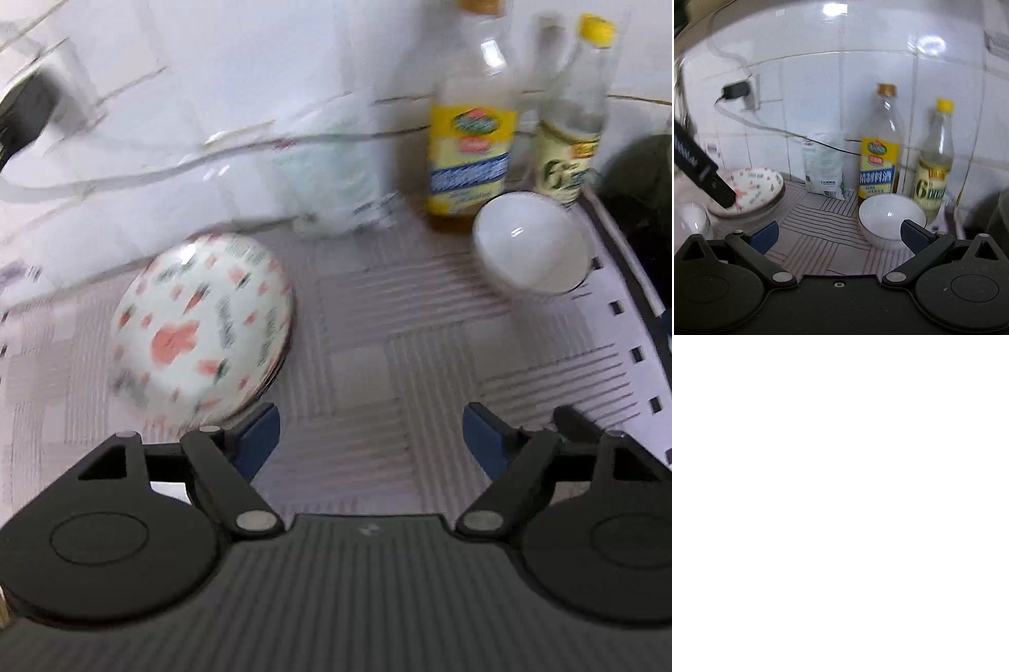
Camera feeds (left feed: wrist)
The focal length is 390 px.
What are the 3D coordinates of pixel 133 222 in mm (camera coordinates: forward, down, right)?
(395, -128, -234)

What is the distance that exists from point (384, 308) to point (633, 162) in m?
0.43

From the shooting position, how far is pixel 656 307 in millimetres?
324

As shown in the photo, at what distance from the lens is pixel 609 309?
0.33m

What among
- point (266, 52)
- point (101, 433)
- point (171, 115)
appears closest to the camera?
point (266, 52)

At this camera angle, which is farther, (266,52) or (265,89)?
(265,89)

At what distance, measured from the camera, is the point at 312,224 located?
15.24 inches

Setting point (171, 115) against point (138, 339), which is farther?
point (138, 339)

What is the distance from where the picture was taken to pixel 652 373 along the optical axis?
0.974 feet

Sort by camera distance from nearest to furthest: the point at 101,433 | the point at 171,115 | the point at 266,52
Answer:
1. the point at 266,52
2. the point at 171,115
3. the point at 101,433

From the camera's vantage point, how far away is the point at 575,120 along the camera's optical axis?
0.27 metres

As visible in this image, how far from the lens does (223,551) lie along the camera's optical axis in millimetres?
57

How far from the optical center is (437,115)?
0.924 ft

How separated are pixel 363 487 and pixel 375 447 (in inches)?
1.41

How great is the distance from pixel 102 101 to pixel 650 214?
0.61 metres

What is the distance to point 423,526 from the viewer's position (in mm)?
61

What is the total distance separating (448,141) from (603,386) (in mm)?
264

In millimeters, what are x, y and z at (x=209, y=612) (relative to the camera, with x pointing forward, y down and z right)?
(43, 38, -18)

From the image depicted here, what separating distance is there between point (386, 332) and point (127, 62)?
0.34 m

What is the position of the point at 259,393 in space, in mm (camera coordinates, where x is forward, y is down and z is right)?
(313, 46, -62)

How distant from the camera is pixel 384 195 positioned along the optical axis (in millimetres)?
385

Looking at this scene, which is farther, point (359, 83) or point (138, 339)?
point (138, 339)

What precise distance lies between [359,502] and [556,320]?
0.817 feet
